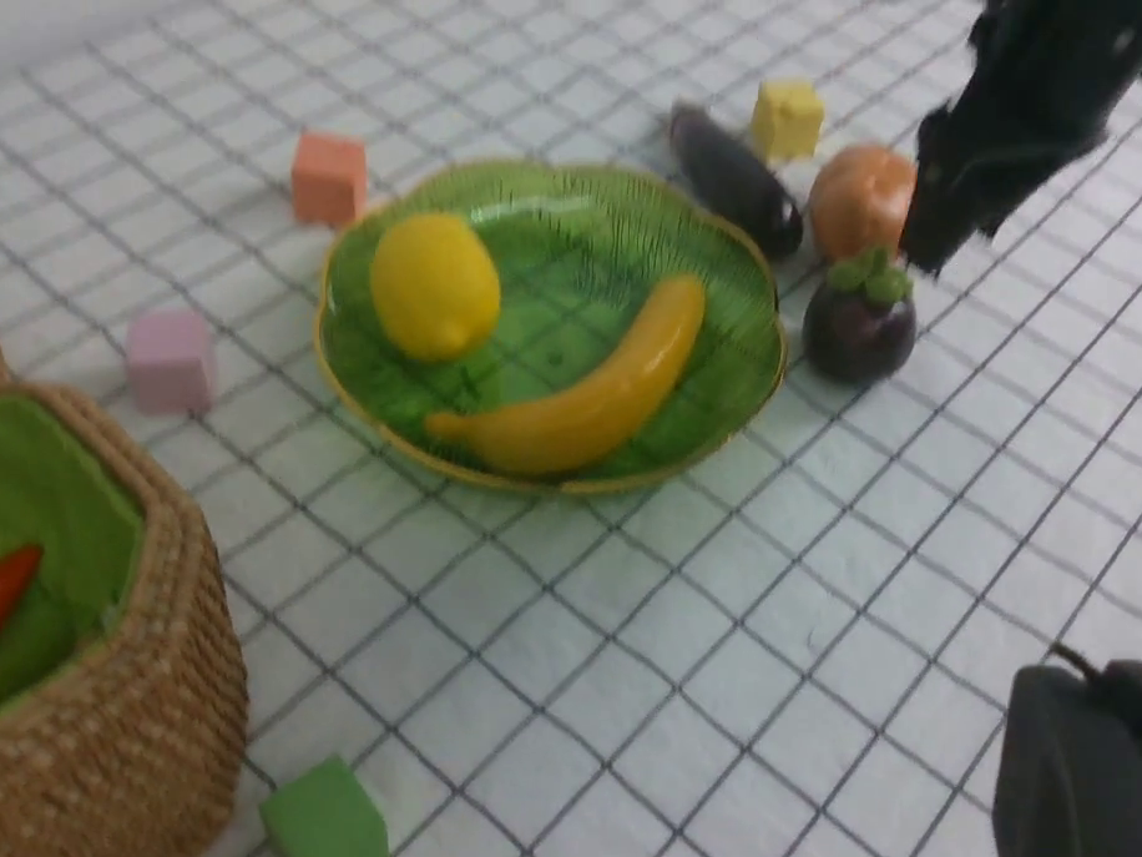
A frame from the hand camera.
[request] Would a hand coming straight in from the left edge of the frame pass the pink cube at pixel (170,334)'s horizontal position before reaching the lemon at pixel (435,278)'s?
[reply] yes
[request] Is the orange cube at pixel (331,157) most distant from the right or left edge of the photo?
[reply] right
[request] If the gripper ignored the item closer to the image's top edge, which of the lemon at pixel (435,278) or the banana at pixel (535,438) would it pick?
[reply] the banana
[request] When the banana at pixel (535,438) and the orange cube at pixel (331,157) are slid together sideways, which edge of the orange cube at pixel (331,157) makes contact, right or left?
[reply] right
